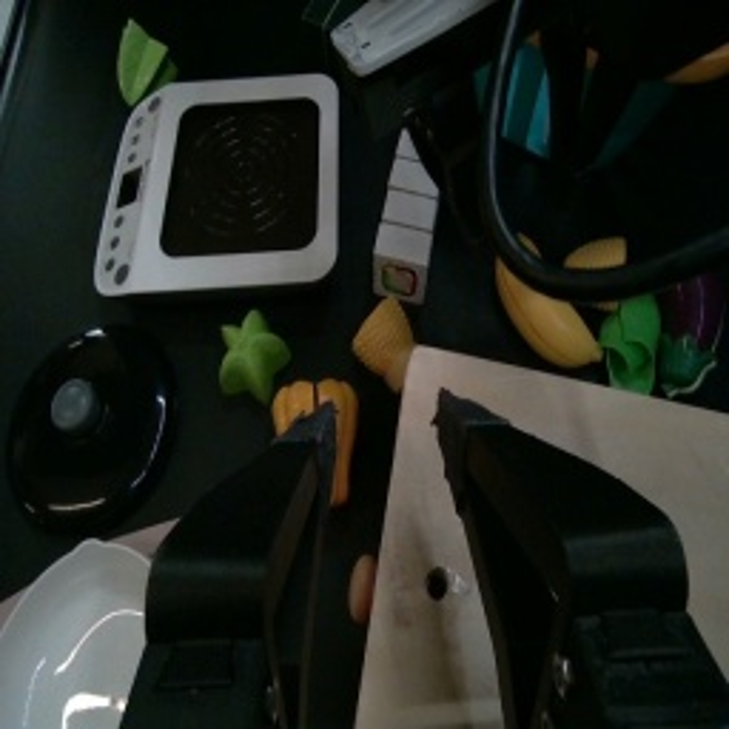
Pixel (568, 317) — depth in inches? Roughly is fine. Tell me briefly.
It's roughly 11 inches from the lens.
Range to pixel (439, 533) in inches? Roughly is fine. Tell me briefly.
Looks like 7 inches.
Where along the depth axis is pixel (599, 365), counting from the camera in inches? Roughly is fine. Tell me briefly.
Approximately 11 inches.
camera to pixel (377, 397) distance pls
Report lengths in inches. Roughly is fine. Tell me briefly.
That's 11 inches.
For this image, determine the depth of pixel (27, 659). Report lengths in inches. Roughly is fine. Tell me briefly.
About 9 inches from the camera.
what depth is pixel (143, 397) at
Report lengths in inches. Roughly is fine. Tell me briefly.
About 11 inches.
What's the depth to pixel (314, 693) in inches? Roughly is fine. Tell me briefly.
9 inches.
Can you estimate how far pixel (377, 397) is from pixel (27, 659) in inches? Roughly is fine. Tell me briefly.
approx 8 inches
